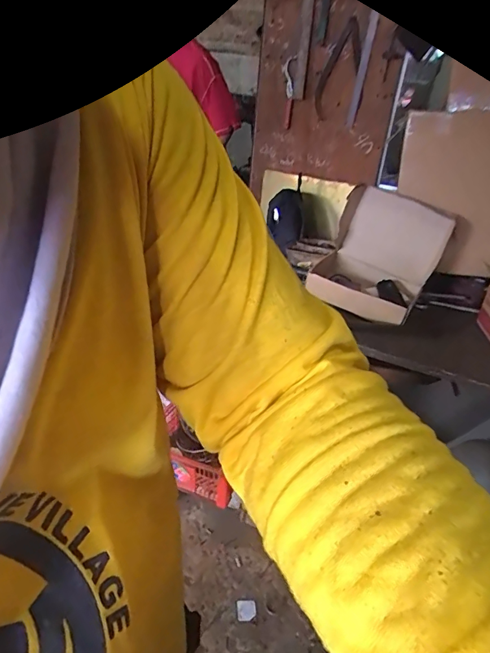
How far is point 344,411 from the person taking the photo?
187 mm

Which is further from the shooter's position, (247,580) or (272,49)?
(272,49)

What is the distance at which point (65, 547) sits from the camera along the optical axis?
21.1 centimetres

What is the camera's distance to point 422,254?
1141 mm

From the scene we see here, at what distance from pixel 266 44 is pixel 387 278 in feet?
3.842

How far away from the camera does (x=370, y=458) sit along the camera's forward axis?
162mm

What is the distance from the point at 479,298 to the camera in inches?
45.55

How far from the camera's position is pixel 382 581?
12.8 cm

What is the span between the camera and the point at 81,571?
21.3cm

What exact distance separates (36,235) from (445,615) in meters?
0.171

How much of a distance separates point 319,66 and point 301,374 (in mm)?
1694

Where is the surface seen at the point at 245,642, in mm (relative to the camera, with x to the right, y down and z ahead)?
(2, 821, 1106)

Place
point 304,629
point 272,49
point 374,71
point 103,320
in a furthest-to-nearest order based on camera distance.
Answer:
point 272,49
point 374,71
point 304,629
point 103,320

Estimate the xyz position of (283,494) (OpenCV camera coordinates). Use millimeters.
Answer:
(16, 70, 178)

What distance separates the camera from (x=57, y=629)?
0.198m

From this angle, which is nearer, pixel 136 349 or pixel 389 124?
pixel 136 349

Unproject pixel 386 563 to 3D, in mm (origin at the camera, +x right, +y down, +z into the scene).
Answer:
(43, 73, 130)

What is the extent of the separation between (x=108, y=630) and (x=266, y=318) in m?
0.176

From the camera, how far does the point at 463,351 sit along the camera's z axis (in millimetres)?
1176

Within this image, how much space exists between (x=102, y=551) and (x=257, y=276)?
6.52 inches

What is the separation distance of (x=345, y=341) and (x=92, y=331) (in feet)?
0.464

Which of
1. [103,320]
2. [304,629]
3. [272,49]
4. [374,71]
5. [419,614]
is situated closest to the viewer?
[419,614]

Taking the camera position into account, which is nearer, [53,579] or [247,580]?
[53,579]
